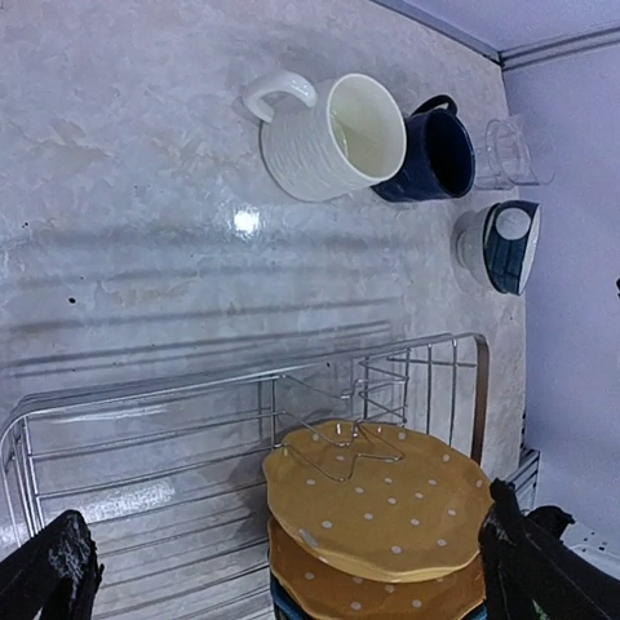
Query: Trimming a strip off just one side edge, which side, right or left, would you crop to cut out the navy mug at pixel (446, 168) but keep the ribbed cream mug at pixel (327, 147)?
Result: Right
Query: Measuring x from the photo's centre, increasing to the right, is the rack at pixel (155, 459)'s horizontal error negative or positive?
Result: Negative
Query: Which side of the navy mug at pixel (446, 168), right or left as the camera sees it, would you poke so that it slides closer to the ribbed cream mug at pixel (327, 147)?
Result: Right
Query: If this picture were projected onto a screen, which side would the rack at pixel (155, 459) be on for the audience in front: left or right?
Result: Left
